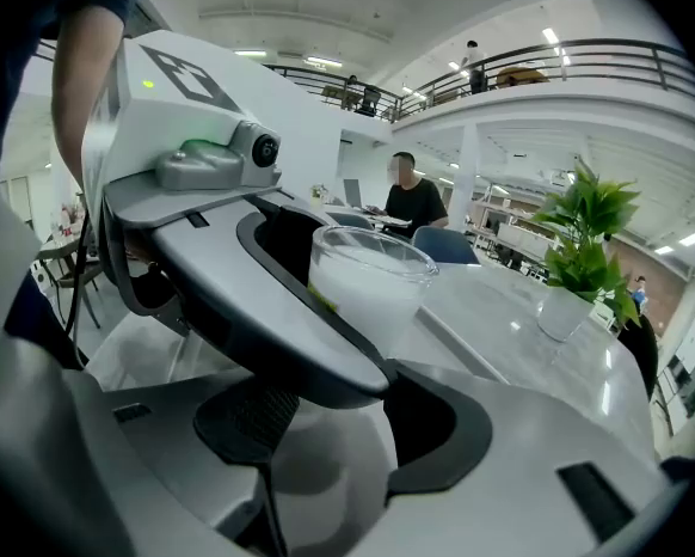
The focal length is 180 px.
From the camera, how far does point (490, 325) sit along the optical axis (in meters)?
0.261

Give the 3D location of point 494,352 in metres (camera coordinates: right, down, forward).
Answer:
(0.205, 0.103, 0.204)

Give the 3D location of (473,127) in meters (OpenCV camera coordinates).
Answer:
(1.945, -2.246, 1.906)

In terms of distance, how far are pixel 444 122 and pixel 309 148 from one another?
2.460 meters

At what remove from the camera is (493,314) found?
0.296 m

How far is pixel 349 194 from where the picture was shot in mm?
1415

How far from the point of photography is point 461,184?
2.330m

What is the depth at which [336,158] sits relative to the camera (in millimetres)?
2548

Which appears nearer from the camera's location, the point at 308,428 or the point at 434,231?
the point at 308,428

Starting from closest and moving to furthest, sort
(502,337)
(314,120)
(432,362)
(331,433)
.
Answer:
(331,433) < (432,362) < (502,337) < (314,120)

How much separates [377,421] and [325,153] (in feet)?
10.220

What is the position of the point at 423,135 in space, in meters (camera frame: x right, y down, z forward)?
(1.691, -3.077, 3.132)

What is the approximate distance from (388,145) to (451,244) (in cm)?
526.2

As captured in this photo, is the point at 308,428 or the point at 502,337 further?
the point at 502,337

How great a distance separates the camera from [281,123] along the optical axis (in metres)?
1.939

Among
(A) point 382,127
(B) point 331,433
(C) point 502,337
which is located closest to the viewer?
(B) point 331,433

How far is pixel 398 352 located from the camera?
191mm

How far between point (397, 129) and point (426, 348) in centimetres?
516.9

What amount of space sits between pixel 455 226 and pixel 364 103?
3.922 metres

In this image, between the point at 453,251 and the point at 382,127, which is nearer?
the point at 453,251

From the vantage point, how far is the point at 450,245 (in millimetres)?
659

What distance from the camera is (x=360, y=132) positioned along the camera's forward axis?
3613mm

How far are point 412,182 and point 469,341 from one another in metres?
1.427
